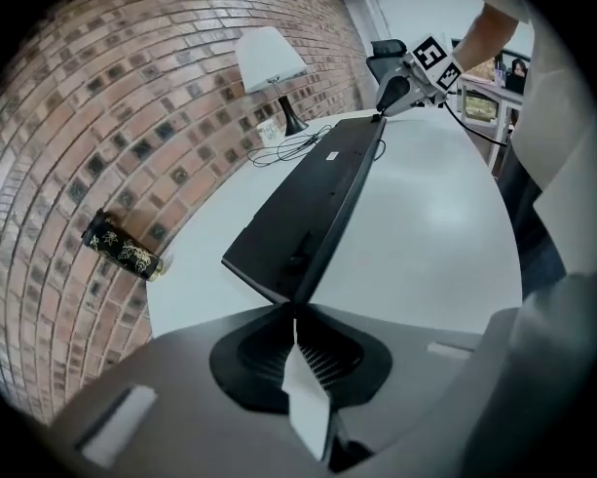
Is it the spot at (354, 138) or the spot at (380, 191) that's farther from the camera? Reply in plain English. Depth comparison of the spot at (354, 138) and the spot at (380, 191): the farther is the spot at (354, 138).
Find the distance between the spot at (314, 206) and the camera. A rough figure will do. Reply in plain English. The range from the camera to the spot at (314, 206) is 17 cm.
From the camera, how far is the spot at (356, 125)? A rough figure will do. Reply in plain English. From the lens, the spot at (356, 125) is about 26 cm away.
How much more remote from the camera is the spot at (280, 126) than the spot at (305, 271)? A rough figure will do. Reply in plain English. The difference in camera distance, the spot at (280, 126) minus the spot at (305, 271), is 40 cm.
